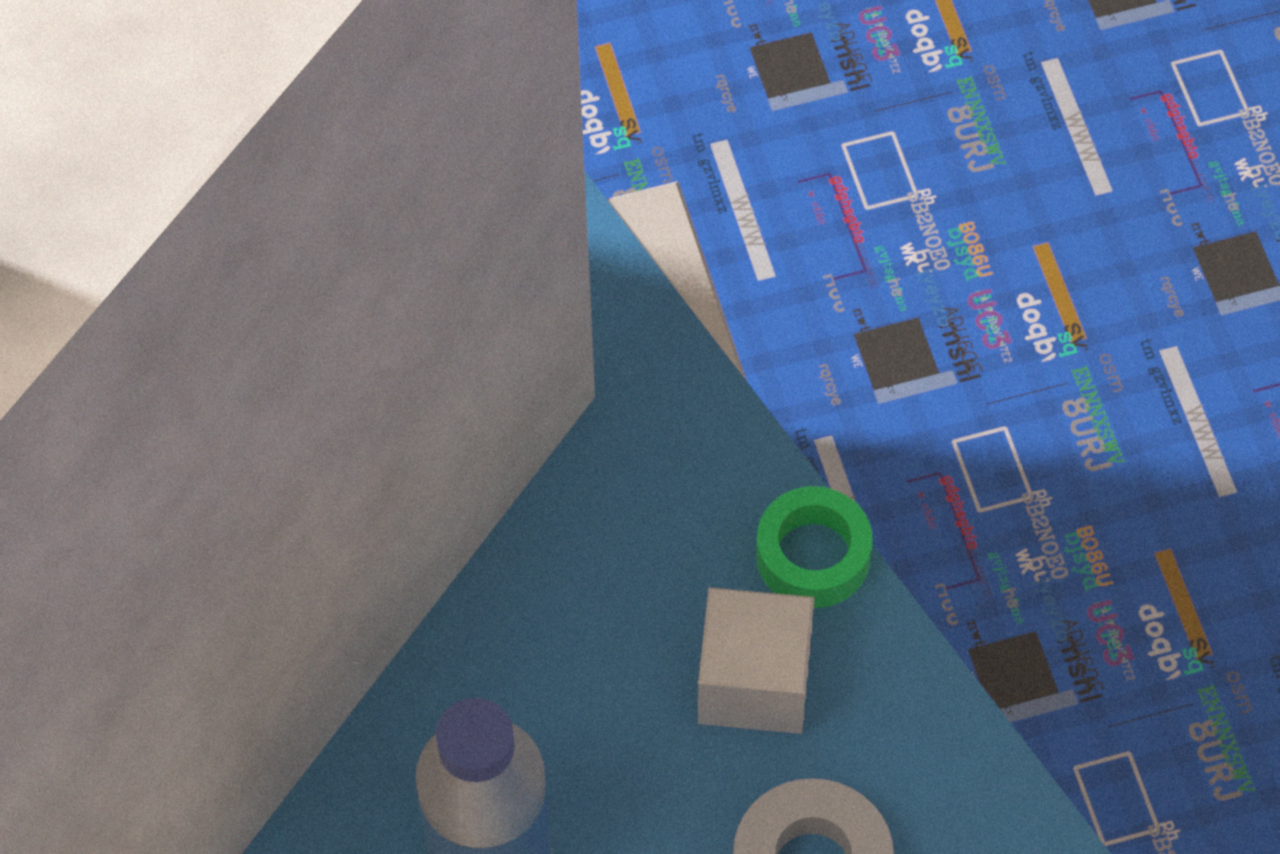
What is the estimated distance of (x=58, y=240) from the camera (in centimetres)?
108.4

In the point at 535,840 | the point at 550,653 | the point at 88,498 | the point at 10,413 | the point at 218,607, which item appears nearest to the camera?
the point at 10,413

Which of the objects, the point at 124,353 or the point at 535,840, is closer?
the point at 124,353

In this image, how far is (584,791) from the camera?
1.474 meters

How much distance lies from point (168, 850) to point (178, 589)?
17.4cm

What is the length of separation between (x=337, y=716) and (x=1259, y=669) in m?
1.032

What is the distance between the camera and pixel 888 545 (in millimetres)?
2399

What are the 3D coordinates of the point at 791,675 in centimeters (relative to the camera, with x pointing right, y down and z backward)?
(6.3, 10.4, -145.0)

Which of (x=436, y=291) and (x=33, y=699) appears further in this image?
(x=436, y=291)

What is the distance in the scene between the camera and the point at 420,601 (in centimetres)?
149.8

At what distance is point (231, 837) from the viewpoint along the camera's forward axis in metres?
1.441

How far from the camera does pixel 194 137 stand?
3.614 feet

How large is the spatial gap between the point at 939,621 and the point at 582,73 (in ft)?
1.692

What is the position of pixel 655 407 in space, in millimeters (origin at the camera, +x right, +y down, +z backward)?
(7, -9, -1562)

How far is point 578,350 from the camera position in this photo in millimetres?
1510

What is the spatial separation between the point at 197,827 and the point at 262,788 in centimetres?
5.1

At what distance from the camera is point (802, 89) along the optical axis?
8.459ft
